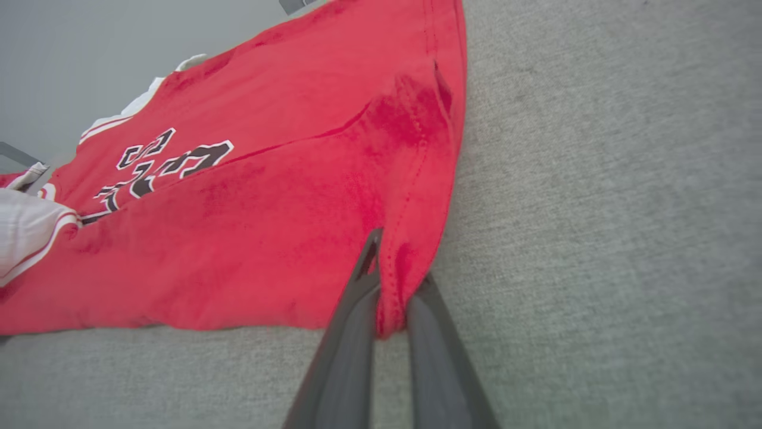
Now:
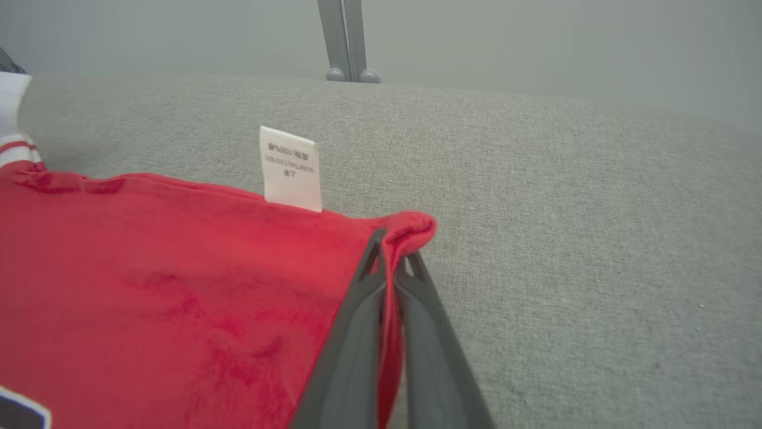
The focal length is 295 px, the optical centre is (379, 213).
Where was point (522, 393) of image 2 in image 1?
[530, 69]
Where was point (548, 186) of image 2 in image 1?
out of view
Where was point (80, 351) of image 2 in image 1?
[188, 207]
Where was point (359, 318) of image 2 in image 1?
on the gripper
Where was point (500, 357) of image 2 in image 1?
[503, 60]
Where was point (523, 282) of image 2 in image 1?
[505, 14]
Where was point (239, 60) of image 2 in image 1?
hidden
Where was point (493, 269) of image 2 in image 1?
[477, 20]
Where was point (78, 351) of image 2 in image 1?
[186, 208]
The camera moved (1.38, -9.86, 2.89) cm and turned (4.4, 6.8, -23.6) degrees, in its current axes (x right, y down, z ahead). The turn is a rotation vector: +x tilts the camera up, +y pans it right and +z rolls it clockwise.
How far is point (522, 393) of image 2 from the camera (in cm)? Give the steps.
Same point in image 1: (530, 69)
Lens distortion: small
Corrected for the turn = (530, 69) rotated by (-4.4, -6.8, 23.6) degrees = (522, 162)
Parallax in y = 162 - 393 = -231 px
Pixels from centre = 162 - 213 = -51 px
Depth = (focal length × move down - pixels from centre × move ahead) / parallax = (295 × (-9.86) - (-51) × 2.89) / (-231) = (-2908.7 - (-147.39)) / (-231) = -2761.31 / (-231) = 12.0 cm
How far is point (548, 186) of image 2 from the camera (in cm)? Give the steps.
Same point in image 1: out of view, so can't triangulate
Depth ≈ 18.9 cm
